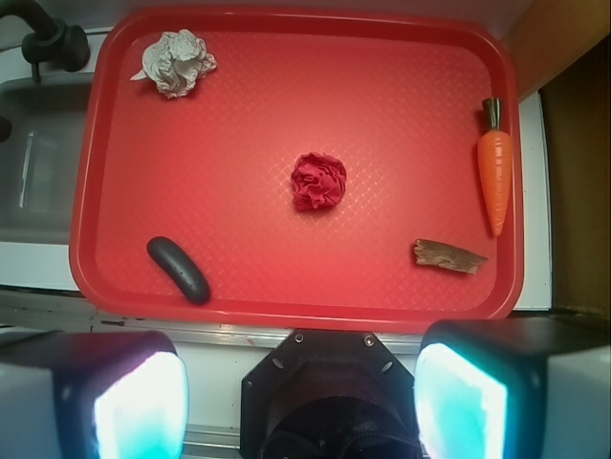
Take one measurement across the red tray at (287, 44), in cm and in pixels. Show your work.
Physical size ≈ 41.5 cm
Edge pixels: (81, 156), (520, 183)
Size in the image = √((520 - 81)² + (183 - 156)²) = 440 px
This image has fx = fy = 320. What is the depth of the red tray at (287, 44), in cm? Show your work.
Distance from the camera = focal length × physical size / size in the image = 320 × 41.5 / 440 = 30.2 cm
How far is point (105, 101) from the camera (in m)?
0.301
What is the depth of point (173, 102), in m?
0.305
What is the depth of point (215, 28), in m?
0.312
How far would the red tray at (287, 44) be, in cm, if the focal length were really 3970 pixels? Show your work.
Distance from the camera = focal length × physical size / size in the image = 3970 × 41.5 / 440 = 374.4 cm
